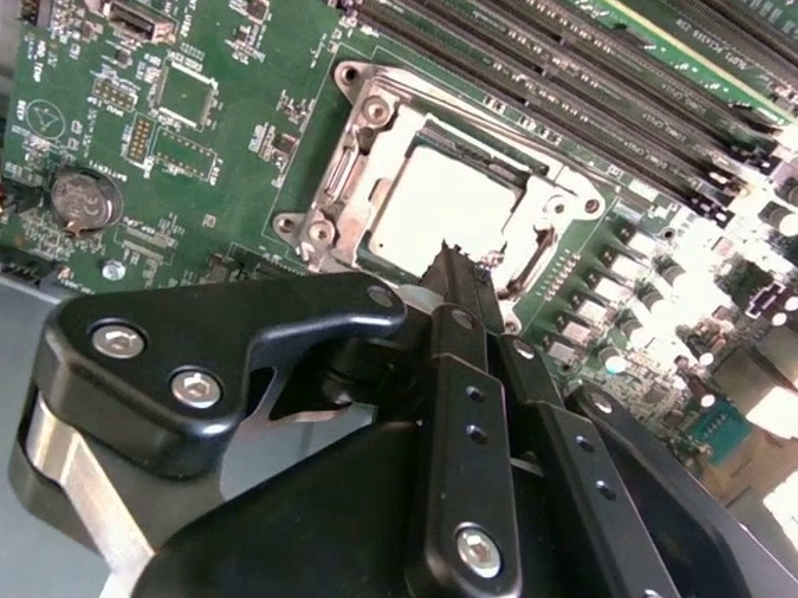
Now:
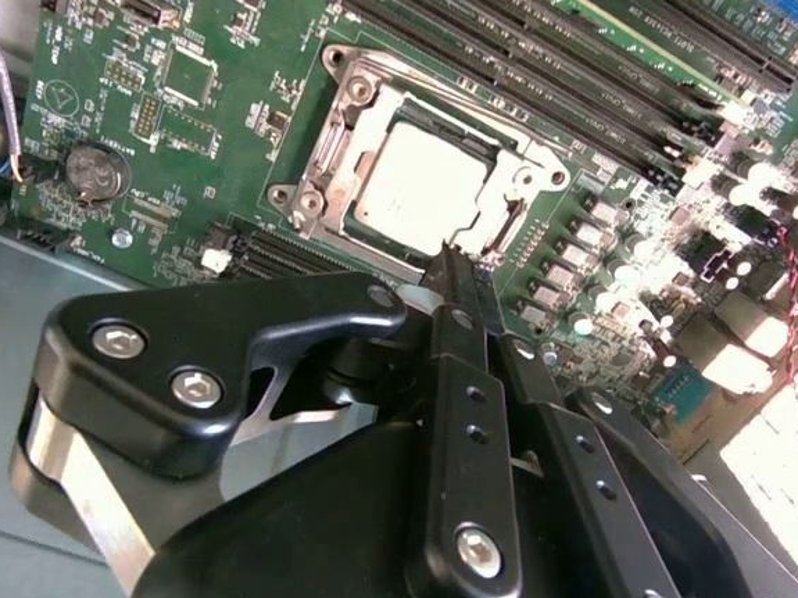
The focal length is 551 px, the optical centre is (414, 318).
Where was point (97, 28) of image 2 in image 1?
[84, 42]
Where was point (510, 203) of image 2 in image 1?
[539, 233]
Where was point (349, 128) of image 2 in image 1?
[363, 152]
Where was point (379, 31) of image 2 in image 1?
[398, 46]
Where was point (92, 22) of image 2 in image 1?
[78, 36]
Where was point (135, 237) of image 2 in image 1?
[128, 269]
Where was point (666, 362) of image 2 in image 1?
[704, 401]
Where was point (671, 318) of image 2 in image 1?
[710, 355]
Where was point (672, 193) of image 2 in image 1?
[719, 224]
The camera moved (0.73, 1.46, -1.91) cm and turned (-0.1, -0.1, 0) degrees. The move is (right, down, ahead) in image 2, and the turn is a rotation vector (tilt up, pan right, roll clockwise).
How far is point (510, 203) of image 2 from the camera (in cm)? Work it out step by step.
In image 1: (539, 233)
Lens distortion: small
Corrected for the turn = (539, 233) rotated by (0.1, 0.1, 0) degrees = (540, 232)
Shift in x = 540 - 510 = 30 px
Pixels from centre = 540 - 414 = 126 px
Depth = (focal length * move right - pixels from centre * move ahead) / shift = (551 * 0.73 - 126 * (-1.91)) / 30 = (402.23 - (-240.66)) / 30 = 642.89 / 30 = 21.4 cm
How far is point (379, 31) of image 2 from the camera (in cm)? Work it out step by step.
In image 1: (398, 46)
Lens distortion: small
Corrected for the turn = (398, 46) rotated by (0.1, 0.1, 0) degrees = (399, 45)
Shift in x = 399 - 379 = 20 px
Pixels from centre = 399 - 414 = -15 px
Depth = (focal length * move right - pixels from centre * move ahead) / shift = (551 * 0.73 - (-15) * (-1.91)) / 20 = (402.23 - 28.65) / 20 = 373.58 / 20 = 18.7 cm
